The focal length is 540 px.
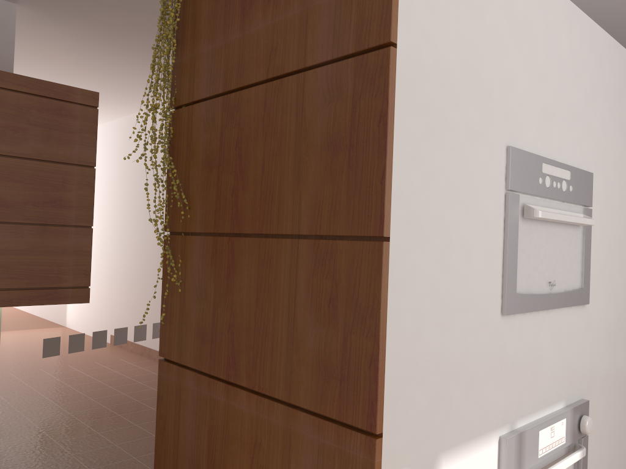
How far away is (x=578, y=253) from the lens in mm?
1802

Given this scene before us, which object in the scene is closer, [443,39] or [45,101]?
[443,39]

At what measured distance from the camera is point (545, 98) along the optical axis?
1624 millimetres

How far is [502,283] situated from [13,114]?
8.37 ft

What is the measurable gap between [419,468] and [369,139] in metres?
0.73

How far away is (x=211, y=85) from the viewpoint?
5.19ft

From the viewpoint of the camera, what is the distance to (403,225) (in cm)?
115

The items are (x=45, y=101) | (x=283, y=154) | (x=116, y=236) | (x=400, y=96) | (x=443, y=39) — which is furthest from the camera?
(x=116, y=236)

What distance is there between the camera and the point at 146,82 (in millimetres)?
4602

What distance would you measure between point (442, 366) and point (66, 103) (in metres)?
2.58

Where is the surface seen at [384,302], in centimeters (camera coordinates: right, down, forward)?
(15, 14, 110)

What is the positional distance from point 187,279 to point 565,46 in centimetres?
139

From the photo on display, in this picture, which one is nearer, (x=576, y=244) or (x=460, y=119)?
(x=460, y=119)

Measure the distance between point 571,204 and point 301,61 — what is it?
1043 mm

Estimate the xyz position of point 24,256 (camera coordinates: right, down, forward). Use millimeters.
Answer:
(-1504, 113, 2828)

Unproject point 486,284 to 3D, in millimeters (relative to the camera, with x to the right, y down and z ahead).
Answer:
(448, 130, 1396)

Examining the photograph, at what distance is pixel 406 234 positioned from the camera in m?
1.15

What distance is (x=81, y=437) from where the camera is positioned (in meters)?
3.16

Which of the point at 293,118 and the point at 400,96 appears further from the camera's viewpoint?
the point at 293,118

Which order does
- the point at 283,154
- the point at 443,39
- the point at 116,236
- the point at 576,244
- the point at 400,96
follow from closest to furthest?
the point at 400,96 < the point at 443,39 < the point at 283,154 < the point at 576,244 < the point at 116,236

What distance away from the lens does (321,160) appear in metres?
1.24

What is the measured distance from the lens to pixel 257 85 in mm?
1459

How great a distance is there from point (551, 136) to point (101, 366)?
4.46m
